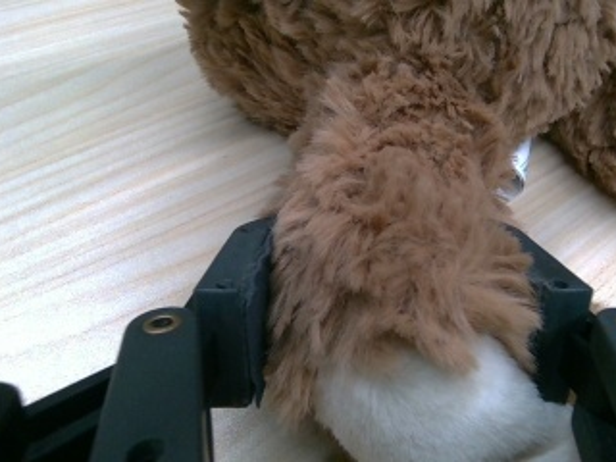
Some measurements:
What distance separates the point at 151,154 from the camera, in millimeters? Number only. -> 155
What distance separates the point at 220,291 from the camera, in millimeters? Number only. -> 71
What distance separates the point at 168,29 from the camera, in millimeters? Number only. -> 206
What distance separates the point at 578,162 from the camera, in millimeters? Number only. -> 145
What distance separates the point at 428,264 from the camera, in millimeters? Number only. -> 65
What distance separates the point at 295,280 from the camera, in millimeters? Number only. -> 77
